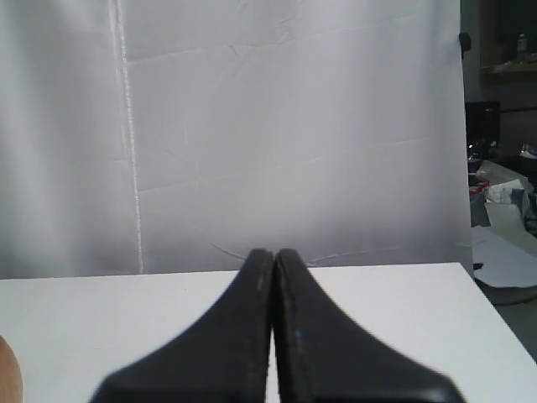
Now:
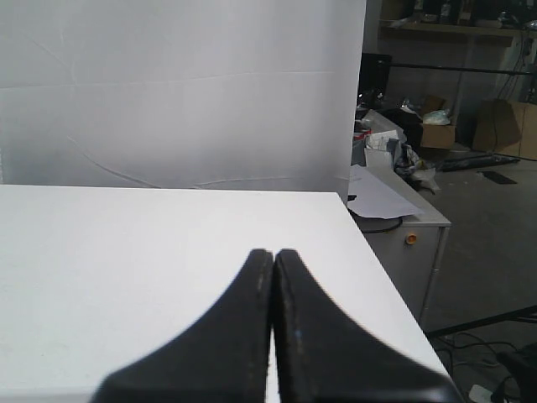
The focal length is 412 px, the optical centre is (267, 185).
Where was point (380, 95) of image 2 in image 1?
[493, 143]
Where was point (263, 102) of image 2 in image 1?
[367, 176]
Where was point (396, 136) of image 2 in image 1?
[520, 186]
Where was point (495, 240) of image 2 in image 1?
out of view
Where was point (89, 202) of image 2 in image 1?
[215, 287]
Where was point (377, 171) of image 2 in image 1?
[504, 232]
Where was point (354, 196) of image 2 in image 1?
[481, 265]
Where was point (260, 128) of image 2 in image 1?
[367, 201]
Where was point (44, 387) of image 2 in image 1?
out of view
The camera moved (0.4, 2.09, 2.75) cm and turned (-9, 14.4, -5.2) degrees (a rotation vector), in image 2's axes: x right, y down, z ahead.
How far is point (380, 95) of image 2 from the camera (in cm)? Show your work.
In image 1: (493, 143)
Lens distortion: small
Corrected for the turn = (493, 143) rotated by (9, -14.4, 5.2) degrees = (381, 98)
Shift in y = 98 − 95 = 3 px, too small to triangulate
Estimated depth ≈ 359.7 cm
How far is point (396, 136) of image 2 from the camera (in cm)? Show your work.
In image 1: (520, 186)
Lens distortion: small
Corrected for the turn = (520, 186) rotated by (9, -14.4, 5.2) degrees = (397, 140)
Shift in y = 140 − 136 = 4 px, too small to triangulate
Estimated depth ≈ 286.9 cm
